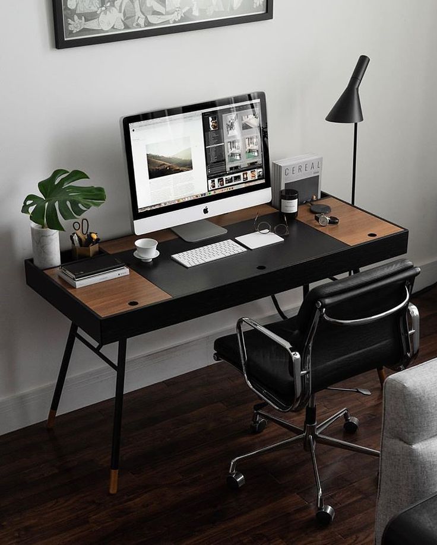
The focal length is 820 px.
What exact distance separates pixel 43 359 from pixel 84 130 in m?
0.95

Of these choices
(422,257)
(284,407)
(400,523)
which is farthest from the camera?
(422,257)

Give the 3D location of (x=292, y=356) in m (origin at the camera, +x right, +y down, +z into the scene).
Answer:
(0.23, 0.26, 2.59)

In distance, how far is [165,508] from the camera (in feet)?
9.52

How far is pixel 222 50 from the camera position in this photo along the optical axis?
3.39m

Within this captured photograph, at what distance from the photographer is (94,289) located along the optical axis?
2.89 m

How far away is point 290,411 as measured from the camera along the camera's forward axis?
271 centimetres

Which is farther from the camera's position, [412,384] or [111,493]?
[111,493]

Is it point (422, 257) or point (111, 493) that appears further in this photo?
point (422, 257)

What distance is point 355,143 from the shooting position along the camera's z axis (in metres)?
3.68

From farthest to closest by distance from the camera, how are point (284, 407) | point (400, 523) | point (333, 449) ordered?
point (333, 449), point (284, 407), point (400, 523)

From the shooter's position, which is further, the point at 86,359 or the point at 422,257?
the point at 422,257

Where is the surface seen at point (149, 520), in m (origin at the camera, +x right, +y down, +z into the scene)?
(-0.24, 0.86, 2.84)

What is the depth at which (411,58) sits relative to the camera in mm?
3961

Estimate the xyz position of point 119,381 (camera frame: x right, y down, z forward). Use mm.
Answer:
(-349, 384, 2889)

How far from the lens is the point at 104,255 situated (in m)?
3.14

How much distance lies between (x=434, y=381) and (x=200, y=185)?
1.39 m

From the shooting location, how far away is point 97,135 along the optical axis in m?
3.18

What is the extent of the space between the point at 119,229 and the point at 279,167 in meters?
0.73

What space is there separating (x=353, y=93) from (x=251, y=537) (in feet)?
6.05

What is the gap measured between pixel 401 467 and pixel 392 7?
239 cm

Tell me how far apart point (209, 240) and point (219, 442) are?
0.81 m

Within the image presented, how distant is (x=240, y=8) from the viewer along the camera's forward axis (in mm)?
3340
